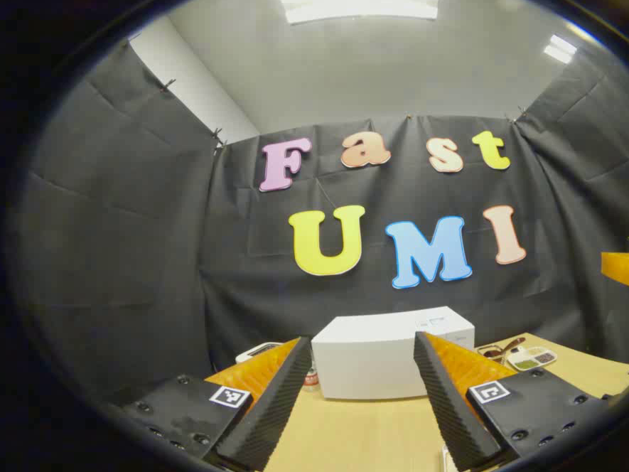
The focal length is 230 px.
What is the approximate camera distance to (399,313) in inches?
28.27

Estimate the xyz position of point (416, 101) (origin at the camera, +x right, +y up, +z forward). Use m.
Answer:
(1.081, 1.785, 1.989)

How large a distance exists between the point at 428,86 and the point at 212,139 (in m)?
2.215

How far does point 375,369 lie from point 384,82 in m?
2.739

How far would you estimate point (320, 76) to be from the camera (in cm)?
191.7

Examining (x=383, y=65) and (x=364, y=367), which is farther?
(x=383, y=65)

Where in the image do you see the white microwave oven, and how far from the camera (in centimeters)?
(372, 355), 50.7 centimeters

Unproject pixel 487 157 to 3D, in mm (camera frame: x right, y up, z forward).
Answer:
(920, 505, 910)

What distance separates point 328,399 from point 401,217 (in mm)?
882

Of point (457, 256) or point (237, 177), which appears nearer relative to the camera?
point (457, 256)

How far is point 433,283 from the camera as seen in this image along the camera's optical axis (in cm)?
85.2

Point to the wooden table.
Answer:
(359, 436)

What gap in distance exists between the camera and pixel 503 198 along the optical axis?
2.742 ft

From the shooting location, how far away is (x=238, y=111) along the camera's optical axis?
7.726 ft

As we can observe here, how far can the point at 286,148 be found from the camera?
1235mm

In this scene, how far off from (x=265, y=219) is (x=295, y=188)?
228mm

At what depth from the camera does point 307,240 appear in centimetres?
101.8

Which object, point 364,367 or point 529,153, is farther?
point 529,153

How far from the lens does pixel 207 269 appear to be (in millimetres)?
1075
